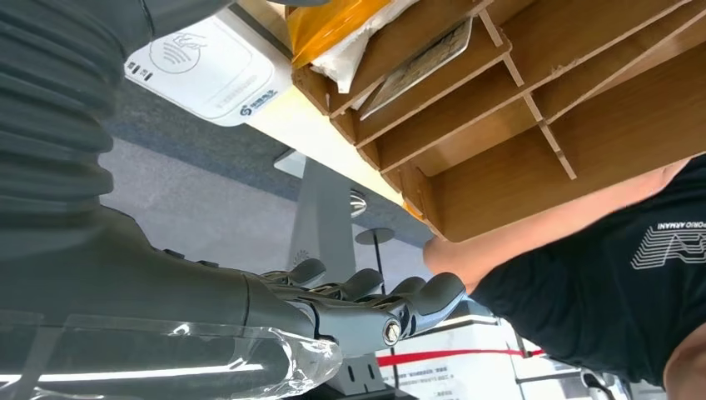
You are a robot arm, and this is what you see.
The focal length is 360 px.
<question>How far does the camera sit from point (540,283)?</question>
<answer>56.6 centimeters</answer>
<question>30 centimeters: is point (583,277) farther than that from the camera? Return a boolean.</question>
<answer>true</answer>
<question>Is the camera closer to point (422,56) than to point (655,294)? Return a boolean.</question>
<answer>true</answer>
